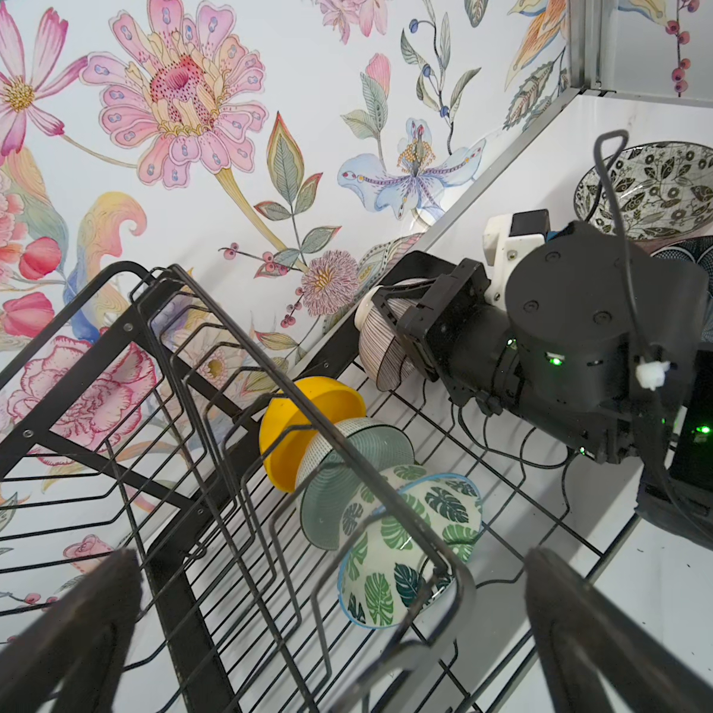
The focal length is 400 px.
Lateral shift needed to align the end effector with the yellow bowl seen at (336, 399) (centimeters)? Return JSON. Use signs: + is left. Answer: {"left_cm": -0.7}
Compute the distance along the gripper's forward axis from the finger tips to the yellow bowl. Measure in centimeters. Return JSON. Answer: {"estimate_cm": 23.3}
